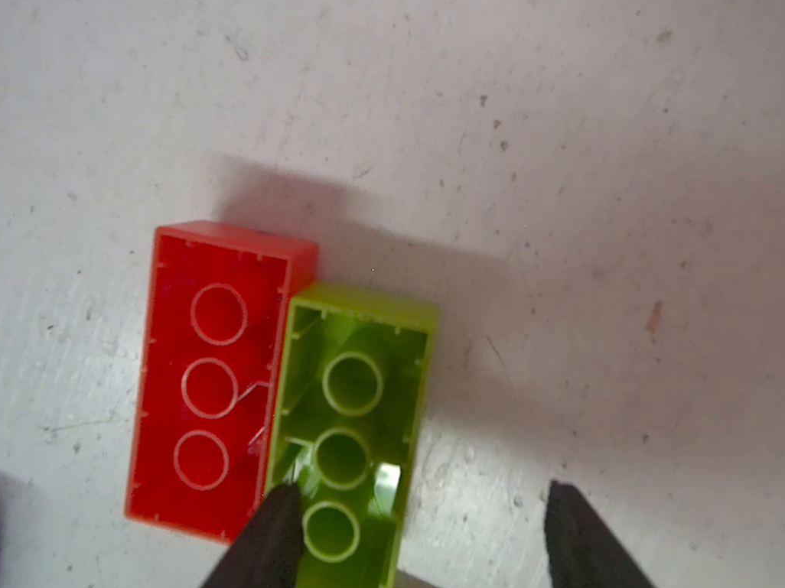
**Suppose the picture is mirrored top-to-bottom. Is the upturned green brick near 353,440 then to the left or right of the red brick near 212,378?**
right

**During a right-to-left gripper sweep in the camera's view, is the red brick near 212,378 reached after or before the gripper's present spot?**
after

